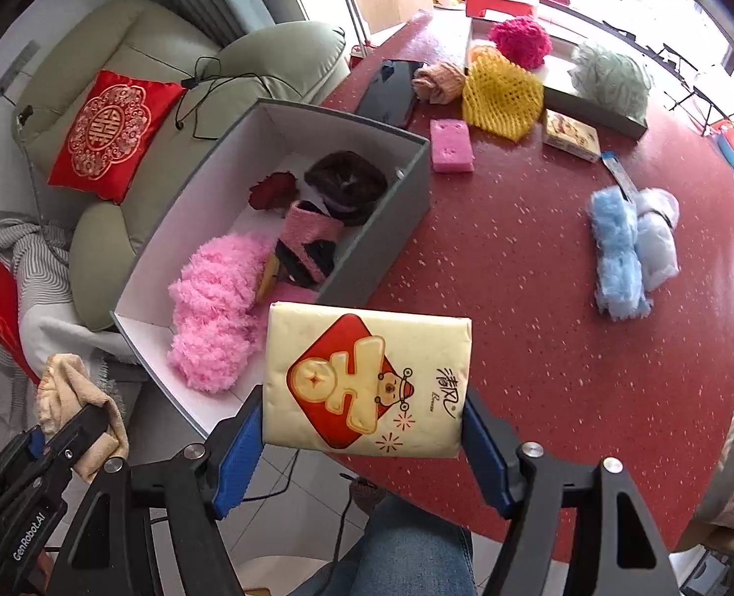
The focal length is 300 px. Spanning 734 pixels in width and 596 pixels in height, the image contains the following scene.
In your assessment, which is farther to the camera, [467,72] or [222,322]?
[467,72]

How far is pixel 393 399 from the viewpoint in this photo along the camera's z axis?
9.9 centimetres

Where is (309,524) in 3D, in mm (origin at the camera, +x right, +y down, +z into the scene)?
(-177, 701, 738)

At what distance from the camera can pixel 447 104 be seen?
337 millimetres

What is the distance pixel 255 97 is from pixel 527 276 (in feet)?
2.161

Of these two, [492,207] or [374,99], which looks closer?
[492,207]

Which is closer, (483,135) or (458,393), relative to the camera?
(458,393)

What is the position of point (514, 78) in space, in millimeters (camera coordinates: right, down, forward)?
(192, -288, 283)

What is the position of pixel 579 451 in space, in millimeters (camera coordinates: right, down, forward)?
(209, 146, 214)

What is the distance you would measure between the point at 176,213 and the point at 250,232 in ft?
0.319

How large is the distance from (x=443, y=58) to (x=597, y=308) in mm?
431

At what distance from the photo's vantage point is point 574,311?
9.82 inches

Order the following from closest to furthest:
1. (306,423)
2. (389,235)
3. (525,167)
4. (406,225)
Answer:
(306,423) → (389,235) → (406,225) → (525,167)

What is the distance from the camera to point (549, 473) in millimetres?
61

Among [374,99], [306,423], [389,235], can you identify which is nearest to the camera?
[306,423]

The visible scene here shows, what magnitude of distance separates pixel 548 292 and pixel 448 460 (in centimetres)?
18.7

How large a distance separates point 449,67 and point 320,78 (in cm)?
43.5

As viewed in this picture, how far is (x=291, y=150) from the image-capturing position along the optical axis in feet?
1.170

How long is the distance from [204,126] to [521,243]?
687 mm

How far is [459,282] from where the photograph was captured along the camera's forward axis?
0.280 meters

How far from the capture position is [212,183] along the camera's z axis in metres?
0.285

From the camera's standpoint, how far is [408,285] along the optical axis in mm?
290

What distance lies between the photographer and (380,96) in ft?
1.163
